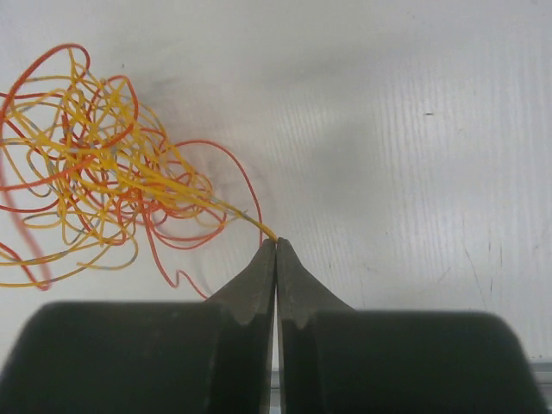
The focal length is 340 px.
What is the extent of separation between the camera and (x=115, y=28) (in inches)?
10.04

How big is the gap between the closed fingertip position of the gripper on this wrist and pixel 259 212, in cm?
11.3

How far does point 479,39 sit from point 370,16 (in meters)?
0.068

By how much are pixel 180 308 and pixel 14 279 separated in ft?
1.279

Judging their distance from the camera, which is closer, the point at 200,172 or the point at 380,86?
the point at 380,86

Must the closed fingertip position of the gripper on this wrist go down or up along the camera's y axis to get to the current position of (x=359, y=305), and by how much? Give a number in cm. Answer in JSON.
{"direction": "down", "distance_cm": 5.9}

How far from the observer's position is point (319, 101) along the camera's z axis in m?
0.233

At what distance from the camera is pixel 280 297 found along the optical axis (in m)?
0.088

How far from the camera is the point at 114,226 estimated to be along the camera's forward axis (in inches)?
10.96

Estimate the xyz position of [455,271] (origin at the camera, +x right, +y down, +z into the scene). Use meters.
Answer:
(0.125, 0.047, 0.238)

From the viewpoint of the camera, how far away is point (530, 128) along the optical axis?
0.212 meters

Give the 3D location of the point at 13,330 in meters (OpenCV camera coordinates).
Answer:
(-0.276, 0.130, 0.342)

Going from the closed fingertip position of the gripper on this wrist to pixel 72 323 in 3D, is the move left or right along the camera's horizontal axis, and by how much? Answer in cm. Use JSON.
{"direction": "left", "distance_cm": 1.9}

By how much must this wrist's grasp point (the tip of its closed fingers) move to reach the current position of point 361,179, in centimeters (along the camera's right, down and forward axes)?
(6.0, -3.6, 8.9)

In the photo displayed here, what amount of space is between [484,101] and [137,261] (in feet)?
0.959

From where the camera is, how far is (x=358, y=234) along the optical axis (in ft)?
0.815

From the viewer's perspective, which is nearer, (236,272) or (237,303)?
(237,303)

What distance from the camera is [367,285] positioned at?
0.254 m

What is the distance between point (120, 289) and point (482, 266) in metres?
0.298

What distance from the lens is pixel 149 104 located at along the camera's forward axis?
10.19 inches

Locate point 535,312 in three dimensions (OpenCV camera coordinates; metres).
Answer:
(0.178, 0.075, 0.231)

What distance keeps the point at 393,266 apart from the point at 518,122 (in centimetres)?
12.3

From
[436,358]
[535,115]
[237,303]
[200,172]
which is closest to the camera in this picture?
[436,358]

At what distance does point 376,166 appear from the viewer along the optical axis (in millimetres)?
234

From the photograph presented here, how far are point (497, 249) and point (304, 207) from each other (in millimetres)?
136

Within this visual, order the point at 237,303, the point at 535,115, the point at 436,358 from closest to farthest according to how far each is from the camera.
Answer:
1. the point at 436,358
2. the point at 237,303
3. the point at 535,115

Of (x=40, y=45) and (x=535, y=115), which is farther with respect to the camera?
(x=40, y=45)
